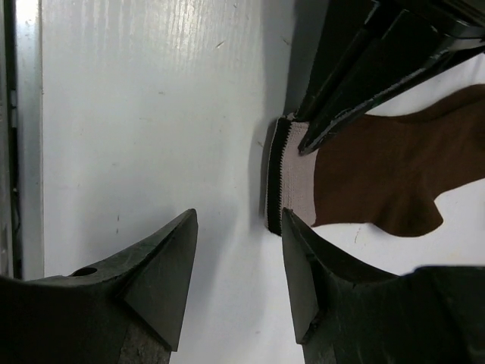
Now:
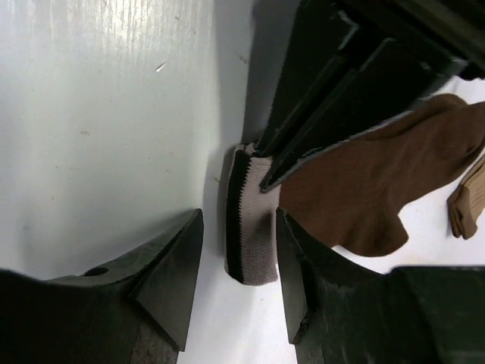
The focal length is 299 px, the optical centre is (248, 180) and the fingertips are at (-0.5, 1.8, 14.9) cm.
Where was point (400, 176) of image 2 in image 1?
[435, 162]
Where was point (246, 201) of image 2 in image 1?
[286, 161]
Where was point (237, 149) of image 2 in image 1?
[280, 117]
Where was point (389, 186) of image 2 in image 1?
[423, 170]
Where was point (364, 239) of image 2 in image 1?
[397, 219]
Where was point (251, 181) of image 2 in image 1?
[291, 142]
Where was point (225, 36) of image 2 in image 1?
[272, 22]
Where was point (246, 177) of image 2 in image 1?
[287, 139]
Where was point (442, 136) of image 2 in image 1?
[480, 126]
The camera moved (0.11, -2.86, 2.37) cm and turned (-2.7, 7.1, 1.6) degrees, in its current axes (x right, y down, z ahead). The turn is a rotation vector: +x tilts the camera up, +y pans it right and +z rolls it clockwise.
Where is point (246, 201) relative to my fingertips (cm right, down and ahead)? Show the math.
Same point in image 1: (286, 161)
Lens distortion: small
Without the rotation = (286, 161) rotated by (2.7, -7.1, -1.6) degrees = (248, 146)
Parallax in y = 146 - 201 = -55 px
Pixels from centre = 146 - 180 = -34 px
Depth = (focal length · move down - pixels from centre · move ahead) / parallax = (299 · (-2.86) - (-34) · 2.37) / (-55) = (-855.14 - (-80.58)) / (-55) = -774.56 / (-55) = 14.1 cm
Right of the camera = (x - centre x) · depth / focal length = (246 - 248) · 14.1 / 299 = -0.1 cm
Down from the camera = (y - centre y) · depth / focal length = (201 - 180) · 14.1 / 299 = 1.0 cm
Offset = (right, down, depth) - fingertips = (-0.1, 1.0, 14.1) - (-0.5, 1.8, 14.9) = (0.4, -0.8, -0.8) cm
Would closing now pinch that exact spot? maybe
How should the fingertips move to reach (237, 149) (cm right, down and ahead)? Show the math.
Same point in image 1: (280, 117)
Lens distortion: small
Without the rotation = (280, 117) rotated by (2.7, -7.1, -1.6) degrees = (241, 102)
Parallax in y = 102 - 149 = -47 px
Pixels from centre = 102 - 180 = -78 px
Depth = (focal length · move down - pixels from centre · move ahead) / parallax = (299 · (-2.86) - (-78) · 2.37) / (-47) = (-855.14 - (-184.86)) / (-47) = -670.28 / (-47) = 14.3 cm
Right of the camera = (x - centre x) · depth / focal length = (237 - 248) · 14.3 / 299 = -0.5 cm
Down from the camera = (y - centre y) · depth / focal length = (149 - 180) · 14.3 / 299 = -1.5 cm
Offset = (right, down, depth) - fingertips = (-0.5, -1.5, 14.3) - (-0.5, 1.8, 14.9) = (0.0, -3.3, -0.6) cm
Would closing now pinch that exact spot? no
